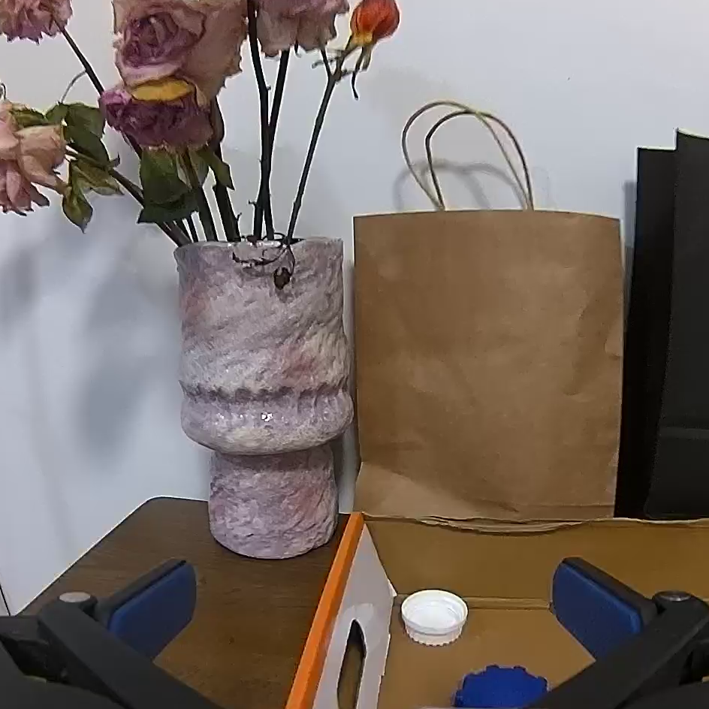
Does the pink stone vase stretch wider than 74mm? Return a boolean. True
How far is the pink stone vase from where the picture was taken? 373mm.
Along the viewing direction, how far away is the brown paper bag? 401mm.
